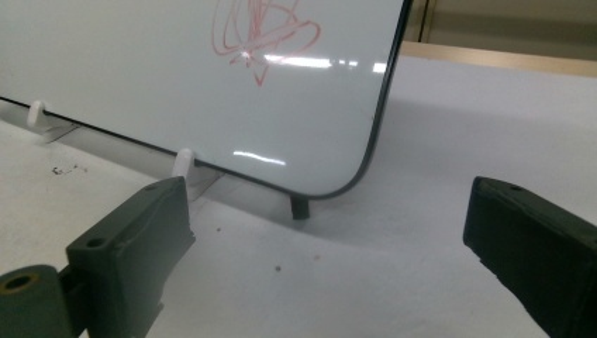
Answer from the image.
[request] is the spot at pixel (375, 16) further away than 9 in from cam
[reply] No.
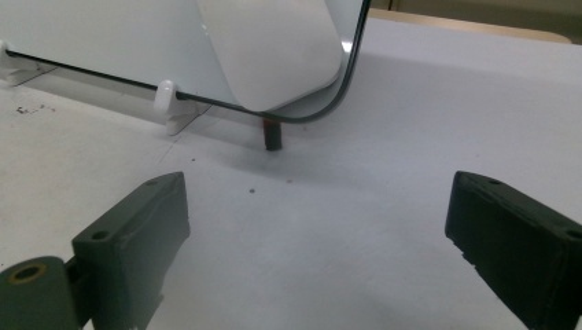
[request] is the spot at pixel (335, 79) further away than 20 in from cam
[reply] No.
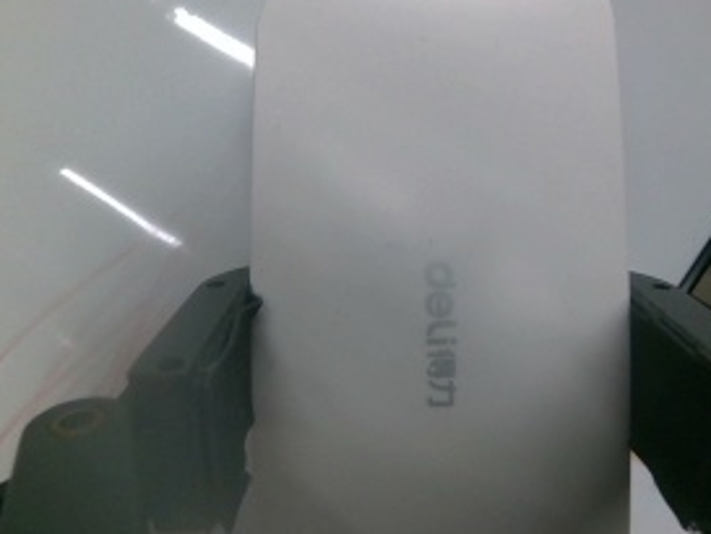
[request] is the spot at pixel (480, 311) further away than 8 in from cam
[reply] No.
